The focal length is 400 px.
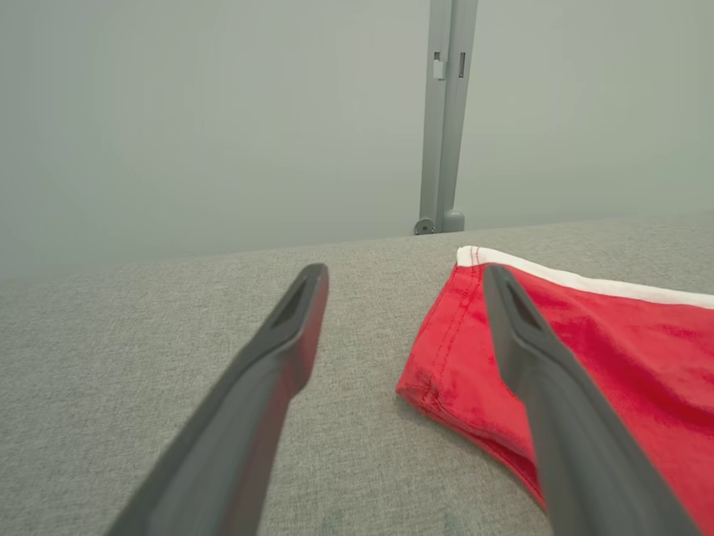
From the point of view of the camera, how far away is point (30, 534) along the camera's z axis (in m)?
0.163

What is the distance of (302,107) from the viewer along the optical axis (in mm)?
559

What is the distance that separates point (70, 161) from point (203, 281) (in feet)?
1.312

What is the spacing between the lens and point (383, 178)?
0.631m

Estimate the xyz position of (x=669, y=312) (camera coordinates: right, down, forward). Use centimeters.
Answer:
(18.9, 2.7, 22.0)

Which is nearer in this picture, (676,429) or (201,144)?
(676,429)

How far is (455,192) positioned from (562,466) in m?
0.650

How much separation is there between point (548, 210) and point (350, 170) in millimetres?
389

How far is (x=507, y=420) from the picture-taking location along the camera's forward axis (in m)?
0.170

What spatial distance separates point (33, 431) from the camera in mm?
204

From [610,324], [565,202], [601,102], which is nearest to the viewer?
[610,324]

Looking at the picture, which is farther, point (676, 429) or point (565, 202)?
point (565, 202)

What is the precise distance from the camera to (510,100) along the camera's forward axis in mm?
597

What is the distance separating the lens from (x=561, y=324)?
224 millimetres

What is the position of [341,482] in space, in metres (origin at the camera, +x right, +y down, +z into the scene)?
(-0.006, 0.093, 0.173)

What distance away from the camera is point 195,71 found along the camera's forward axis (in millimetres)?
519

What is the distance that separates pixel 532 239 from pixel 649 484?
1.101 ft

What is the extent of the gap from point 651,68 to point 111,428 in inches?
32.50

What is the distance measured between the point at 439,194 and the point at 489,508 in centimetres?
56.3

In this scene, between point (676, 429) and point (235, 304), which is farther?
point (235, 304)

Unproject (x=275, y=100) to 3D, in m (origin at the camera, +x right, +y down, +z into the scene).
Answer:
(-0.113, -0.233, 0.549)

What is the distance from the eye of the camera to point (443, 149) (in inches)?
24.63

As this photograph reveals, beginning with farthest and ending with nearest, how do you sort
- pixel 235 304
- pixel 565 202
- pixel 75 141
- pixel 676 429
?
pixel 565 202, pixel 75 141, pixel 235 304, pixel 676 429
